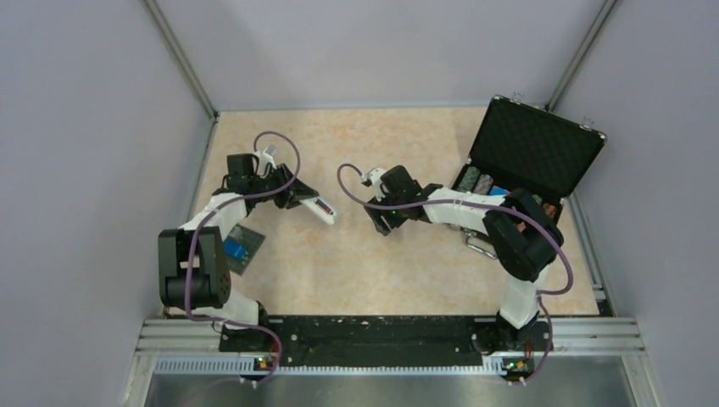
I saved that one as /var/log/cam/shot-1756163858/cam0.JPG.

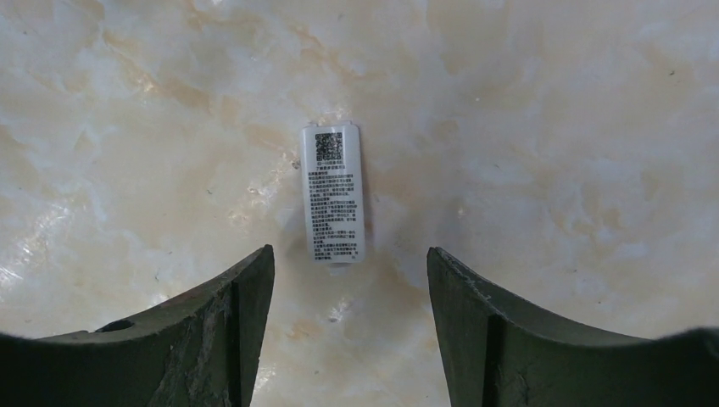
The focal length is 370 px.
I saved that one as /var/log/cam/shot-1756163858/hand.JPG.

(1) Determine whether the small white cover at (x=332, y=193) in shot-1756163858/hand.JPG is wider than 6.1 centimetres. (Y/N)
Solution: N
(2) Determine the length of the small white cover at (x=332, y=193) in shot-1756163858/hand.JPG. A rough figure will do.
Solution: It's 6 centimetres long.
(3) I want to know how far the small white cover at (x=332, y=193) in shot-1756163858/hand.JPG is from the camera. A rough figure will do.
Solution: About 15 centimetres from the camera.
